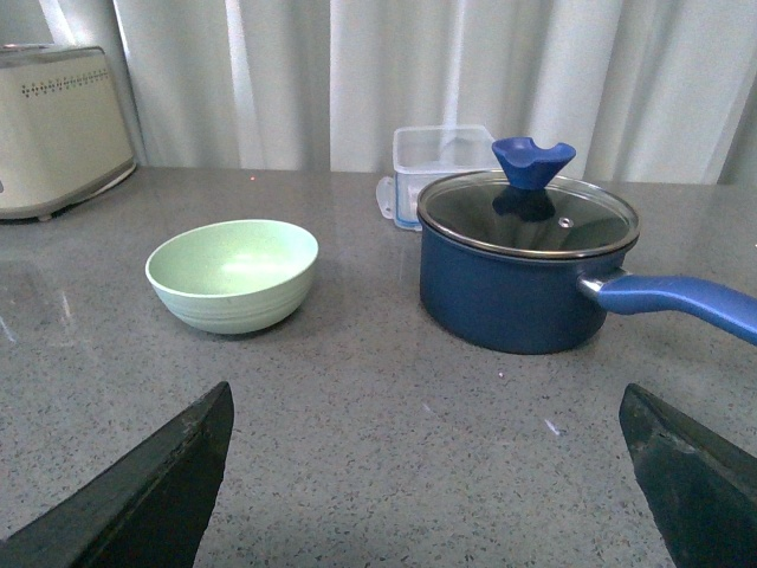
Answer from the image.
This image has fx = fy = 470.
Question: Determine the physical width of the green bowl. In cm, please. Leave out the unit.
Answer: 11.7

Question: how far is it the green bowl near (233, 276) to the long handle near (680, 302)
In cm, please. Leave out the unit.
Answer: 34.7

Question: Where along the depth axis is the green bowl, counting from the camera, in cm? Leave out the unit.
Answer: 43.1

